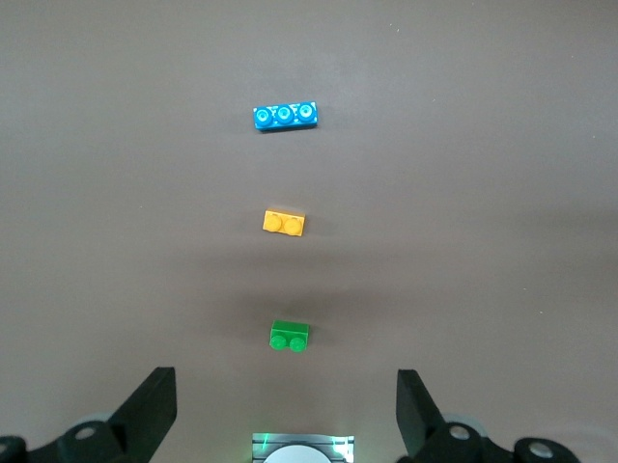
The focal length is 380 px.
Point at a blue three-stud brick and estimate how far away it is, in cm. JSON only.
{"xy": [293, 115], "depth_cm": 55.4}
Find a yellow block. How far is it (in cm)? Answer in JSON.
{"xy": [284, 222], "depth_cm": 59.5}
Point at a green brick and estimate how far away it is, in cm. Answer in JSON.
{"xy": [291, 335], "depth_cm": 62.8}
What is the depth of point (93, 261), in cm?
64.8
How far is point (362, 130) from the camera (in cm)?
59.7
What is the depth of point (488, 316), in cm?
66.2
